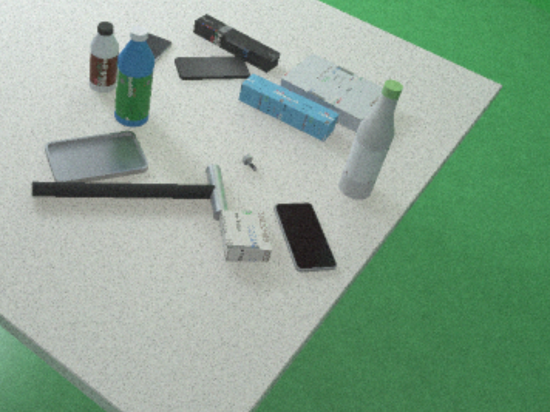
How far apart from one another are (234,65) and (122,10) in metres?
0.310

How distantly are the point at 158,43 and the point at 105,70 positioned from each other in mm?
209

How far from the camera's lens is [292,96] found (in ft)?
4.694

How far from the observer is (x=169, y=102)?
1.410 metres

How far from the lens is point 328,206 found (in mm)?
1295

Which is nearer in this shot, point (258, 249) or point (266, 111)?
point (258, 249)

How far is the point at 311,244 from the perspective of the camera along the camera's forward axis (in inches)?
47.68

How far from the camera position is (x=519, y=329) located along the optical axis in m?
2.073

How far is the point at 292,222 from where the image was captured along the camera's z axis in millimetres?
1237

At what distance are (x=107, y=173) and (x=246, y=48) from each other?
0.476 m

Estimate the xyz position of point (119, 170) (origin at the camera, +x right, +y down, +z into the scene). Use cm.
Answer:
(-26.8, -6.1, 124.8)

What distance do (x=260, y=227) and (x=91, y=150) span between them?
1.106 ft

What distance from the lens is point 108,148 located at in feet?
4.199

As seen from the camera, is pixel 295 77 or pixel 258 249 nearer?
pixel 258 249

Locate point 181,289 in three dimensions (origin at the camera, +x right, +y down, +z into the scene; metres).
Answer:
(-0.140, 0.125, 1.103)

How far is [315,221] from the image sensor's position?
49.23 inches
